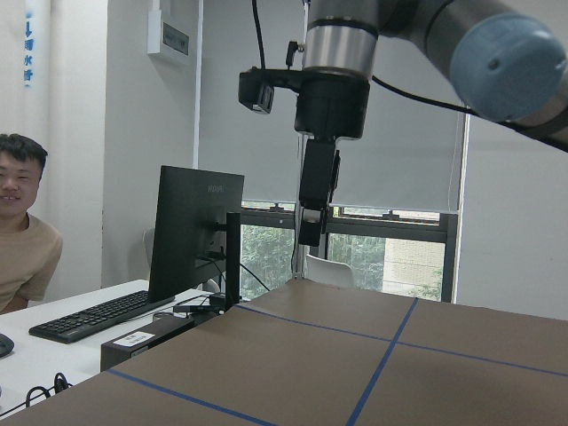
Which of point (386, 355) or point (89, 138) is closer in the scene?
point (386, 355)

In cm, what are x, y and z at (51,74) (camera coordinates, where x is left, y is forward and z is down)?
(124.3, 219.9, -74.9)

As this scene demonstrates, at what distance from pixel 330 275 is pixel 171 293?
116.6 centimetres

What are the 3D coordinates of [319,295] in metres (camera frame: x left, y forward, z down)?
(-0.104, 1.190, 0.232)

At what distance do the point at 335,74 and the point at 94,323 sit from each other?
995 millimetres

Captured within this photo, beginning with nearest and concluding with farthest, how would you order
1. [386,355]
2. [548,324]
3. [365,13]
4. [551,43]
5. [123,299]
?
[551,43] < [365,13] < [386,355] < [548,324] < [123,299]

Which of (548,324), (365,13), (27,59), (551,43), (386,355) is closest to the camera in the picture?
(551,43)

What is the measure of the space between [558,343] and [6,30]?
2.720m

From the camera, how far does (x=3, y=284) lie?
1408mm

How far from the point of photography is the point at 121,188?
225.0cm

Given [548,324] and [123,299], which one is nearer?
[548,324]

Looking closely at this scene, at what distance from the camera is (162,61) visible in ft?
8.130

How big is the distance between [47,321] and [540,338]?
4.138ft

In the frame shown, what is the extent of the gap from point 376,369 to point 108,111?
1.954m

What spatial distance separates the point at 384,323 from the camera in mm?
983

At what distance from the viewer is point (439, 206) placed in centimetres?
234.8

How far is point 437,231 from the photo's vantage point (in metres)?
2.536

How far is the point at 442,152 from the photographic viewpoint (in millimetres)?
2331

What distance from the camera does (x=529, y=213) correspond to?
2168mm

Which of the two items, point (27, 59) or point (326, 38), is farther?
point (27, 59)

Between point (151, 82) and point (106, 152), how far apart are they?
54.3cm

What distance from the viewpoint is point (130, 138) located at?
2.294 meters

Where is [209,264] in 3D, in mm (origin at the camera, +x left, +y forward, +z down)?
(216, 1185, 144)
